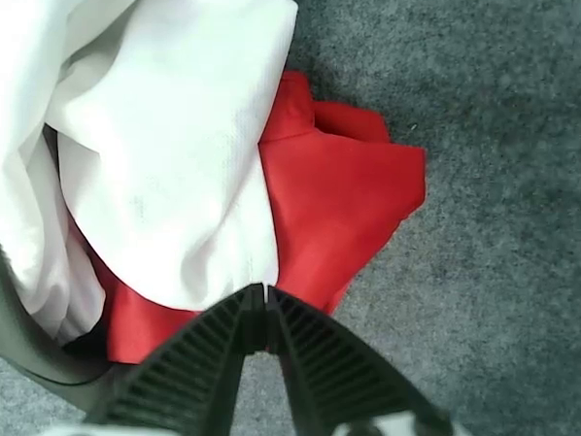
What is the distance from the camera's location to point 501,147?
21.3 centimetres

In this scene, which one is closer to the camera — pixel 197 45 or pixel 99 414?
pixel 99 414

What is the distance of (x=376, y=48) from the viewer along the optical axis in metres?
0.200

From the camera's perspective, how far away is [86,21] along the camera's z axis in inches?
5.62

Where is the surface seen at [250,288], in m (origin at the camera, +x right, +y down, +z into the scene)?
(-0.011, 0.020, 0.125)

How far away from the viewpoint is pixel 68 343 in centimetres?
19.5

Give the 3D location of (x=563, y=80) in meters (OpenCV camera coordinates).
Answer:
(0.123, -0.062, 0.202)

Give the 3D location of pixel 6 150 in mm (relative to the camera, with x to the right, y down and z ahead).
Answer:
(-84, -20, 130)

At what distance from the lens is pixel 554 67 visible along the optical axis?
0.201 meters

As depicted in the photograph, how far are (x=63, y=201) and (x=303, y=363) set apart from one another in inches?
4.92

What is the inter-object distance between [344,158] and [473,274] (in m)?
0.110

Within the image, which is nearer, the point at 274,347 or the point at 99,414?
the point at 99,414

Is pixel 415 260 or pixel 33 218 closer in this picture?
pixel 33 218

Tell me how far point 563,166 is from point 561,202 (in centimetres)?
1.8

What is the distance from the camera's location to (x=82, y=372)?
0.595 feet

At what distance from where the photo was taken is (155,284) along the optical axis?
151 mm

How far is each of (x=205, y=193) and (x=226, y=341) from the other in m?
0.066

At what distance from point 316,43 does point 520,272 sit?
154 millimetres

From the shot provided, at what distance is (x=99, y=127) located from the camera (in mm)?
147

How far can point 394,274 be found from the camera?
0.231 meters

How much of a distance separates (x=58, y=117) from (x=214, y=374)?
0.105 metres

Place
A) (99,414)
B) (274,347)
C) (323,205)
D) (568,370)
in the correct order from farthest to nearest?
(568,370) → (323,205) → (274,347) → (99,414)

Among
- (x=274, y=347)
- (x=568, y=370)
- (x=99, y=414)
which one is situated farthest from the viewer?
(x=568, y=370)
